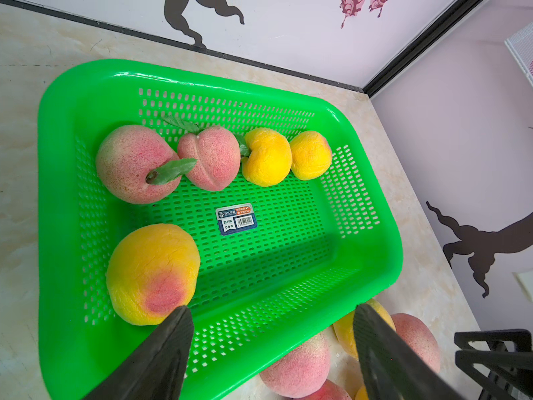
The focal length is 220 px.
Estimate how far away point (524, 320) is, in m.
0.526
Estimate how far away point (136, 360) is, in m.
0.065
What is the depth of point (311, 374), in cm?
21.5
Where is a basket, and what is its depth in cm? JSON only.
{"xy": [51, 138], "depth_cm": 15.3}
